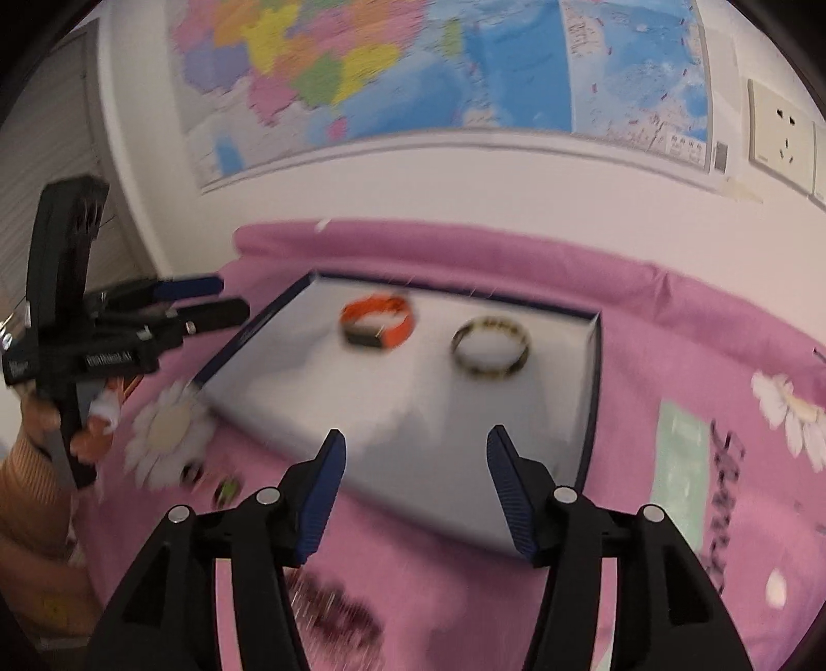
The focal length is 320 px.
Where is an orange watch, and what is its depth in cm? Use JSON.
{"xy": [356, 334], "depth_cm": 25.5}
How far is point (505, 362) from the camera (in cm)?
23.4
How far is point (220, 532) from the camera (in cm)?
6.1
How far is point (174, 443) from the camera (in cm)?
22.0
